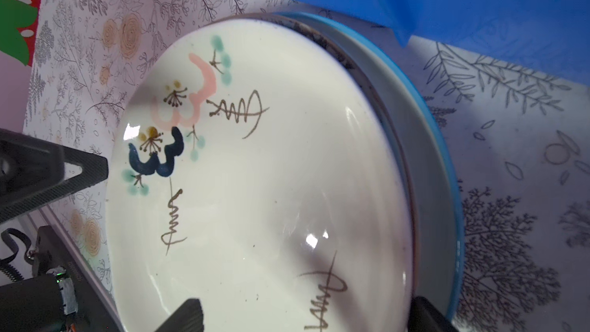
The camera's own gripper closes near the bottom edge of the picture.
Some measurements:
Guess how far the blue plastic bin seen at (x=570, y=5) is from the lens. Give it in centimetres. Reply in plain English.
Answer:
The camera is 5.9 cm from the blue plastic bin seen at (x=570, y=5).
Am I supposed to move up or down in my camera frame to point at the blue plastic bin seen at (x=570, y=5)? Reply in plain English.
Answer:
Looks like up.
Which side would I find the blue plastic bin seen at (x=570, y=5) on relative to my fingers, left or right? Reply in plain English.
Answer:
Right, judging by the image.
